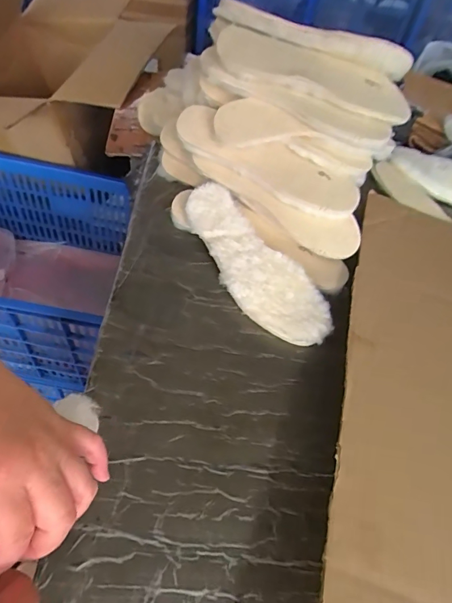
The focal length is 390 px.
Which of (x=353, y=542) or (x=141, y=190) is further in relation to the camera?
(x=141, y=190)

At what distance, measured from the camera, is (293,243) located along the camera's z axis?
22.77 inches

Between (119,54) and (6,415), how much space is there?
1.169m

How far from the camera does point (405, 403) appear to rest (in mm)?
411

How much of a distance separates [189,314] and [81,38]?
1117 millimetres

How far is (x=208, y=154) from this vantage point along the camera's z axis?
0.569 m

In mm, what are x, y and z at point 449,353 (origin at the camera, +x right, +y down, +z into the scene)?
(305, 71, 539)

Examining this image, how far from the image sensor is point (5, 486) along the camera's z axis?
21.0 centimetres

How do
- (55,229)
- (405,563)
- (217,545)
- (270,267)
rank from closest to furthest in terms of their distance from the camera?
(405,563) → (217,545) → (270,267) → (55,229)

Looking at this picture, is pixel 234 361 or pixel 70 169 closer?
pixel 234 361

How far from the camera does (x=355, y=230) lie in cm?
55.0

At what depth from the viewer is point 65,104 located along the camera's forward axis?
2.973 ft

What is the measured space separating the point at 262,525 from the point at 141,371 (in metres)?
0.200

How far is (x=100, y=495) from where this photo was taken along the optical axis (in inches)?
14.29

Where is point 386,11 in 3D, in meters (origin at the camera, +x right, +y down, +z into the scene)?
(0.901, -1.626, 2.208)

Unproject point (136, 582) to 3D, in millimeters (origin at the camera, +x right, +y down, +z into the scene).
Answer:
(-75, 236, 330)

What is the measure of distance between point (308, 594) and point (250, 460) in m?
0.121

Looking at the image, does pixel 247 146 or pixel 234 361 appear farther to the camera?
pixel 247 146

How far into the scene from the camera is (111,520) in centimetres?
35.4

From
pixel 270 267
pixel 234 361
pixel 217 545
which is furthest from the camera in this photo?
pixel 270 267

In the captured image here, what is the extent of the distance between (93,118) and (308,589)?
36.43 inches

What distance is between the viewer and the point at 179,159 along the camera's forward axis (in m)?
0.636

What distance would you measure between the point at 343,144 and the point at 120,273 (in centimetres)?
35.0
